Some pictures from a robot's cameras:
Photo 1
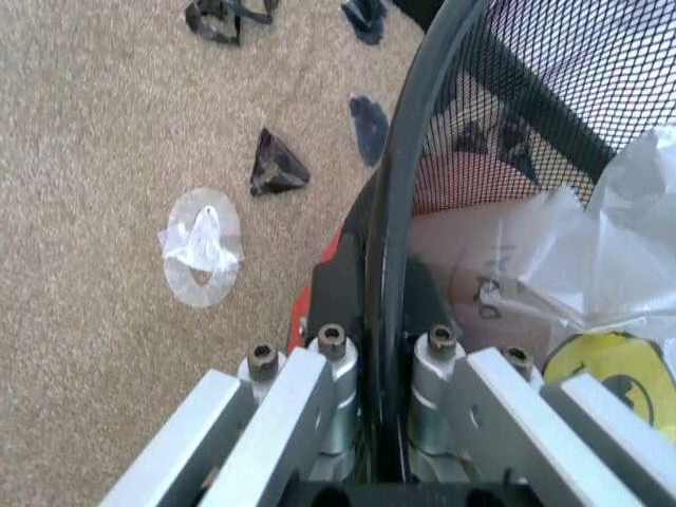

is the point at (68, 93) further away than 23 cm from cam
yes
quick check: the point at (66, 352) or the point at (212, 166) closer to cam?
the point at (66, 352)
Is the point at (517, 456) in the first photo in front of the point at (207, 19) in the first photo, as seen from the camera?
yes
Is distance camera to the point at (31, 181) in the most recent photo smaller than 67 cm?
yes
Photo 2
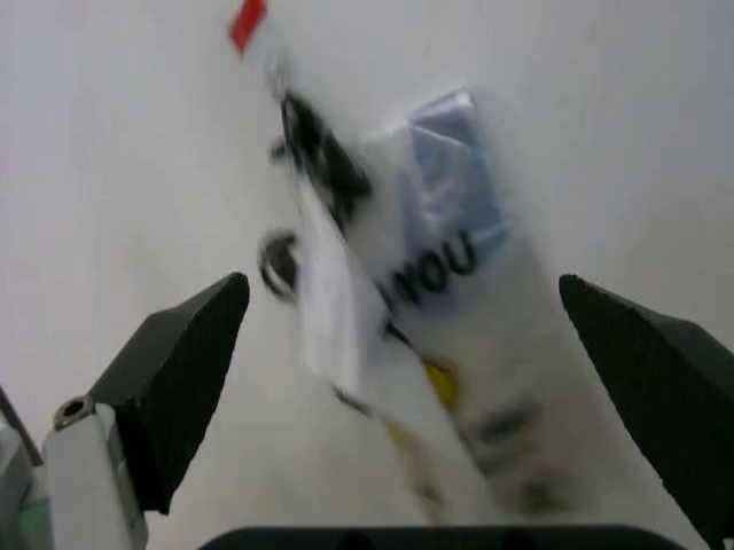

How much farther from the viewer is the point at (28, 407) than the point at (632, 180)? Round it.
43 cm
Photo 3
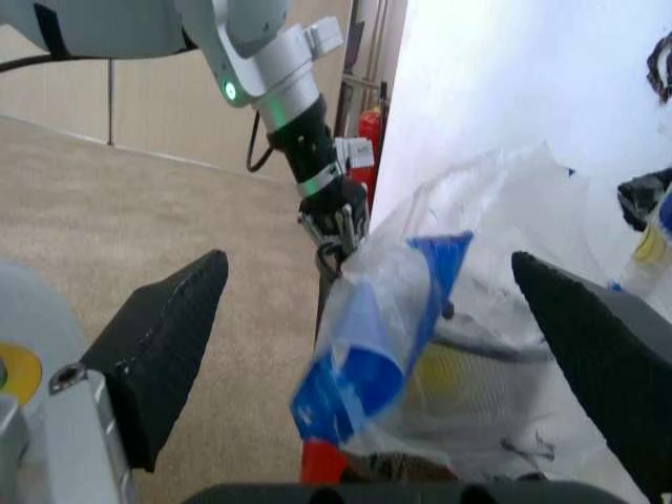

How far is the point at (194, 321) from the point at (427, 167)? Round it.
84 cm
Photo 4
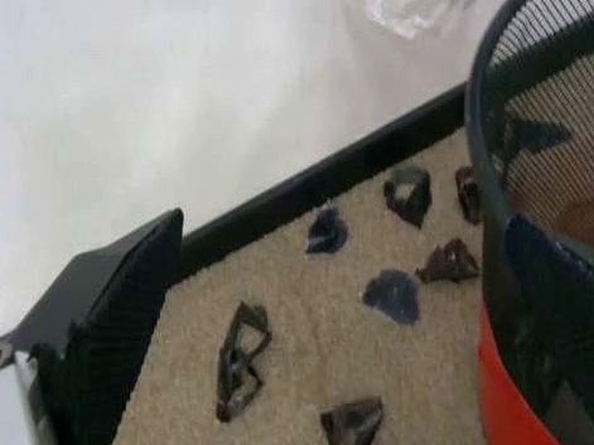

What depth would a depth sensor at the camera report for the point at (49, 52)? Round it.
36 cm
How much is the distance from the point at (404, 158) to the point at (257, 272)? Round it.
22 cm
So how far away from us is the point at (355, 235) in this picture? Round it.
51 cm
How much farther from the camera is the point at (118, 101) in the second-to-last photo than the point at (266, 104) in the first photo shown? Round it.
158 cm
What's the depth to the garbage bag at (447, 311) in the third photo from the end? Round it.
37 cm
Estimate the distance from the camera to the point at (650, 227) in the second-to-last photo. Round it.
41 cm
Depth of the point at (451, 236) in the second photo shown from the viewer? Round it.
35 cm
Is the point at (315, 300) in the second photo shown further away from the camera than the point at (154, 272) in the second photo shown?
no
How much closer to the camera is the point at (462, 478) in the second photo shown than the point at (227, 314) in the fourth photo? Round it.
20 cm
